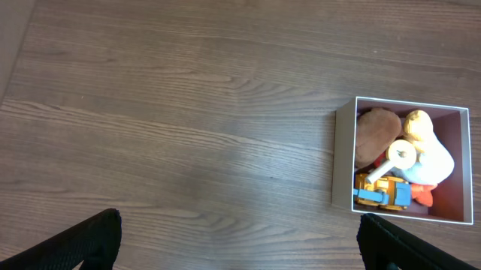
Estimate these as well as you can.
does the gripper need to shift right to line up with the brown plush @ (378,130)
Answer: yes
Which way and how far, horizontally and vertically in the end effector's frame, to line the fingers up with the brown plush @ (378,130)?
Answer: Go 24 cm to the right and 11 cm down.
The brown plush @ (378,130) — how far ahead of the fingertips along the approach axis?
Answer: Roughly 31 cm ahead of the tips.
